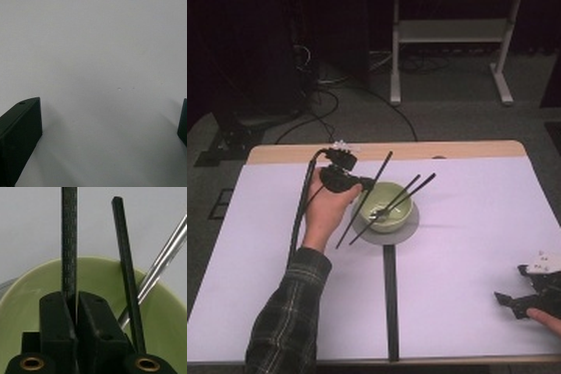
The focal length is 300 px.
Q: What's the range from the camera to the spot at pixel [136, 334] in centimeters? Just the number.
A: 15.2
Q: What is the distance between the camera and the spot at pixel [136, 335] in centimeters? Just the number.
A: 15.1
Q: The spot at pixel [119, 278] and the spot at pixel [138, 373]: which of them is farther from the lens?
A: spot at pixel [119, 278]
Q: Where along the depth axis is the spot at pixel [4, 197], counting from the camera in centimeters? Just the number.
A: 27.9
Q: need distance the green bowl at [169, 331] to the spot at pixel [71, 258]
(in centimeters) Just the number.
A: 10.7
